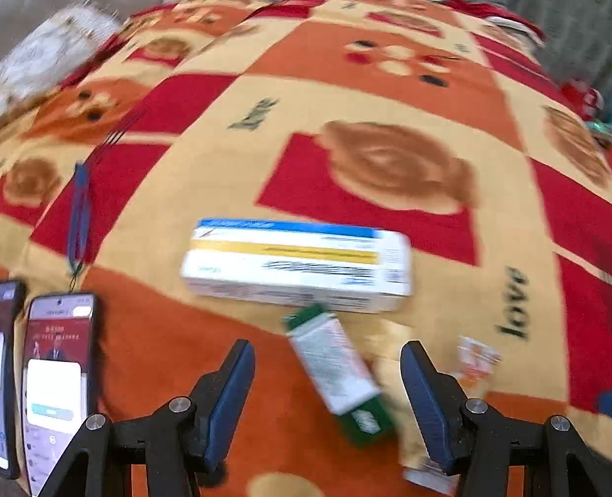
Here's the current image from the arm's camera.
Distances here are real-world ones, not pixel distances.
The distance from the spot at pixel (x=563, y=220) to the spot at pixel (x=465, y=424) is 26.6 centimeters.
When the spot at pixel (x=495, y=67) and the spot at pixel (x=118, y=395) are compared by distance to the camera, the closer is the spot at pixel (x=118, y=395).
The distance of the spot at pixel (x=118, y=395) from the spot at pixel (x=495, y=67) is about 66.9 centimeters.
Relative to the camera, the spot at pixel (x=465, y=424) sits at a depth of 6.4 centimeters.
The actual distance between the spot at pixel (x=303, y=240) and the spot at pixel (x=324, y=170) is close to 8.1 centimeters.
